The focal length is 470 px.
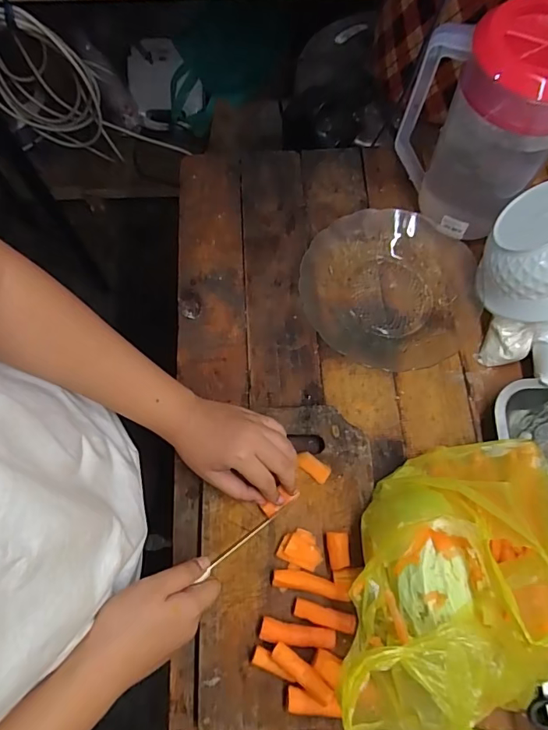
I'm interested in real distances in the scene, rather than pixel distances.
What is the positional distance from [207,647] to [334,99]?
29.28 inches

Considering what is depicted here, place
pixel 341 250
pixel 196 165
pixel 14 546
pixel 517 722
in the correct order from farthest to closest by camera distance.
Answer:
pixel 196 165 > pixel 341 250 > pixel 517 722 > pixel 14 546

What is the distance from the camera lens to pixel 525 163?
0.514m

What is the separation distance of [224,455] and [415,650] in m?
0.217

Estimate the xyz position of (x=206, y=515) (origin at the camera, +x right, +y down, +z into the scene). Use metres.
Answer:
(-0.068, 0.154, 0.480)

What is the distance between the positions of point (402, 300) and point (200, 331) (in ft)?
0.842

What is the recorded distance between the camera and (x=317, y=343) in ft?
1.852

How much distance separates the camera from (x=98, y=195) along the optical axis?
1.378m

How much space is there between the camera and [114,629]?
354 mm

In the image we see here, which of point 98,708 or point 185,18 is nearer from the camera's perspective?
point 98,708

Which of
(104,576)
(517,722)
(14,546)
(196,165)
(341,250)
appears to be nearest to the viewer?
(14,546)

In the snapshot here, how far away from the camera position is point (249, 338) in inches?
22.33

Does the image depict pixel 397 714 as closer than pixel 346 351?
Yes

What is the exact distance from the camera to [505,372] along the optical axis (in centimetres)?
55.4

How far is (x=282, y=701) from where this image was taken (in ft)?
1.376

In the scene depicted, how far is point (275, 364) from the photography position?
556 millimetres

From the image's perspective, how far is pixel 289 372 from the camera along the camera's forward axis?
554 mm

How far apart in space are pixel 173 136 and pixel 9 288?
3.877 ft

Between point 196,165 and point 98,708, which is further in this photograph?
point 196,165

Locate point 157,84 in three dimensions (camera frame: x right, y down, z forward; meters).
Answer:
(-0.336, -0.811, 1.383)

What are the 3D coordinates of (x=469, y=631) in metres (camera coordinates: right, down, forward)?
(0.147, 0.199, 0.344)

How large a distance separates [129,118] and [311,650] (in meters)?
1.359

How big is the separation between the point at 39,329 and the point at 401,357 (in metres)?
0.367
